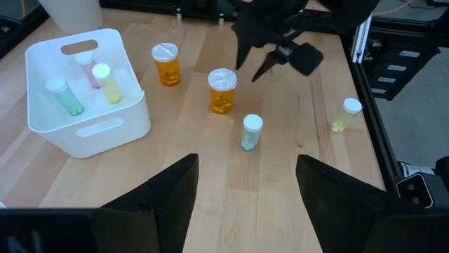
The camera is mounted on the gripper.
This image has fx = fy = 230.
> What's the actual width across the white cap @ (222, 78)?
4.5 cm
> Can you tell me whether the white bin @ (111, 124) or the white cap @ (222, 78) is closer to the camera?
The white bin
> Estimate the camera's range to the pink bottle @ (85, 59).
36.7 cm
